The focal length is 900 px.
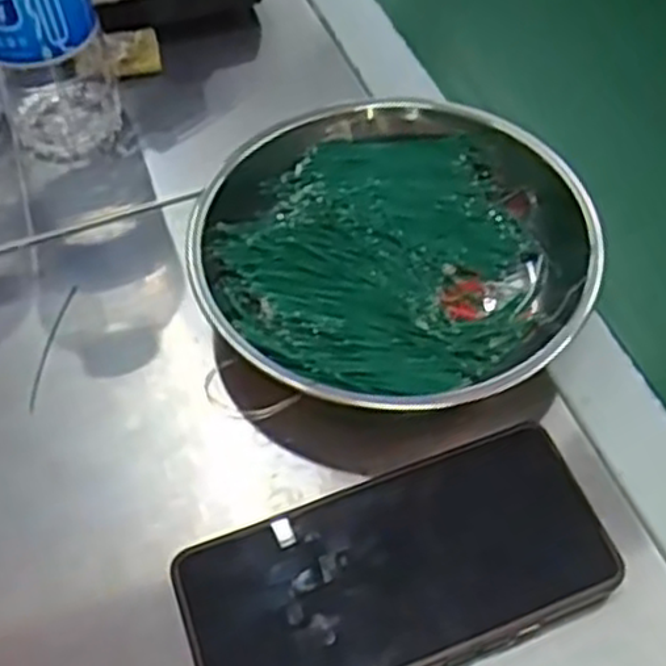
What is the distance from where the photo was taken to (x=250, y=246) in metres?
0.43

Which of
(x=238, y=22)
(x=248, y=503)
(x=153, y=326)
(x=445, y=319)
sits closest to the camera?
(x=248, y=503)

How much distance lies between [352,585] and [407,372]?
0.323 ft

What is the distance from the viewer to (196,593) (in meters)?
0.35

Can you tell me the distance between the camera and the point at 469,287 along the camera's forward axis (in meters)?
0.44

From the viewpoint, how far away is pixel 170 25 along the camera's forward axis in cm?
57.4

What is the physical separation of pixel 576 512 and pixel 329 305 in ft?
0.47

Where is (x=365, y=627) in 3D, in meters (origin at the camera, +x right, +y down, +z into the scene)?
(0.012, 0.110, 0.335)

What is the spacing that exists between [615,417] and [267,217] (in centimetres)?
19.3

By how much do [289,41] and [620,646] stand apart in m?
0.43

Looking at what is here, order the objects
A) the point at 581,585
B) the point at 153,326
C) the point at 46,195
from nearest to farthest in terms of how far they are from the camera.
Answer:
the point at 581,585
the point at 46,195
the point at 153,326

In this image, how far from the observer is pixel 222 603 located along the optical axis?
1.131ft

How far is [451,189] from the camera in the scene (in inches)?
18.11

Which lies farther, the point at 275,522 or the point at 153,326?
the point at 153,326

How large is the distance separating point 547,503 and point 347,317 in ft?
0.40

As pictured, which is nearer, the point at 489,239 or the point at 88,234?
the point at 489,239

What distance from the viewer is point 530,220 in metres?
0.46

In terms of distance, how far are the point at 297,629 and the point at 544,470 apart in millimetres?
117

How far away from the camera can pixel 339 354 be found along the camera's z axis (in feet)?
1.30

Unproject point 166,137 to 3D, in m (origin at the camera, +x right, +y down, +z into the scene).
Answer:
(-0.098, -0.115, 0.536)

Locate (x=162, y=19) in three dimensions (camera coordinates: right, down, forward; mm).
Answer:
(-105, -194, 567)

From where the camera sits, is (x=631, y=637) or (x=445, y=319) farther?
(x=445, y=319)

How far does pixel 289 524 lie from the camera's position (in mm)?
360
